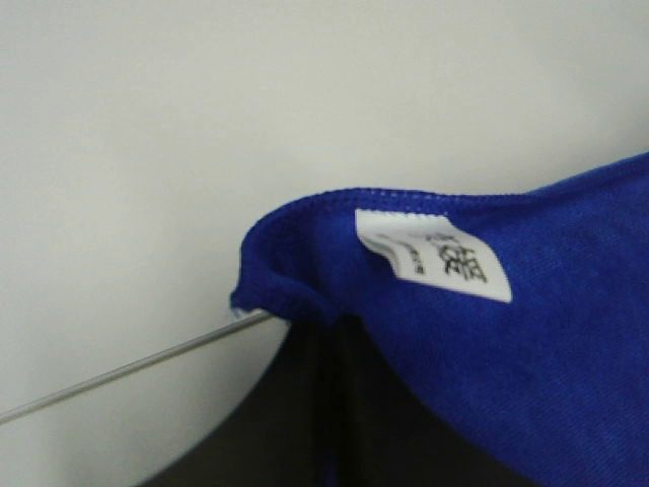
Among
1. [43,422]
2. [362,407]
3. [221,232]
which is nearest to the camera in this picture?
[362,407]

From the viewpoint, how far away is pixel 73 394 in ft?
0.620

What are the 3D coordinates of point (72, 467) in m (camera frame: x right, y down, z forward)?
(-0.087, 0.085, 0.176)

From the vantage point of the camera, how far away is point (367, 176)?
0.827ft

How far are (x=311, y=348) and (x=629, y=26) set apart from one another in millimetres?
342

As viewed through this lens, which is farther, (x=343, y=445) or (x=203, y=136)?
(x=203, y=136)

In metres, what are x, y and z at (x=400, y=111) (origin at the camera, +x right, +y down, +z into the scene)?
(0.043, -0.061, 0.277)

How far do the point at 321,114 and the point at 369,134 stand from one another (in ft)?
0.094

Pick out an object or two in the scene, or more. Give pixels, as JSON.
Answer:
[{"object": "white tag", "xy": [434, 257]}]

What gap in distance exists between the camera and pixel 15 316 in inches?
8.02

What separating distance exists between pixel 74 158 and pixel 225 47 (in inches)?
4.25

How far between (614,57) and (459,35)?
9.6 centimetres

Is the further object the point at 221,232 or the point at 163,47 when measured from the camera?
the point at 163,47

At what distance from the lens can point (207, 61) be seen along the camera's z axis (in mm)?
288

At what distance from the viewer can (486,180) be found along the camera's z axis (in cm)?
25.5

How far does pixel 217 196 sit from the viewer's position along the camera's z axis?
240 millimetres

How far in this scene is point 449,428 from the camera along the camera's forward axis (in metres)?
0.072

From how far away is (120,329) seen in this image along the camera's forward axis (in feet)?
0.667
